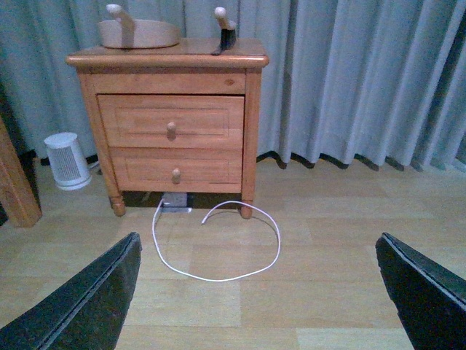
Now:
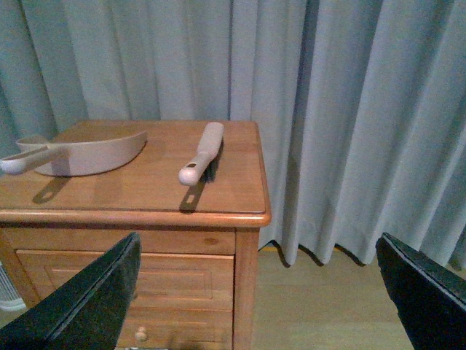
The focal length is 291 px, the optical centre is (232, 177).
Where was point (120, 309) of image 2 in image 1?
on the gripper
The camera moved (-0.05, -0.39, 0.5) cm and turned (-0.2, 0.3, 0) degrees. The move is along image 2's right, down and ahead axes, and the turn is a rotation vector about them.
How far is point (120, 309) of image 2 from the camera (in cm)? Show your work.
In image 1: it moves with the camera, so can't triangulate
Depth by eye ~ 8.6 cm
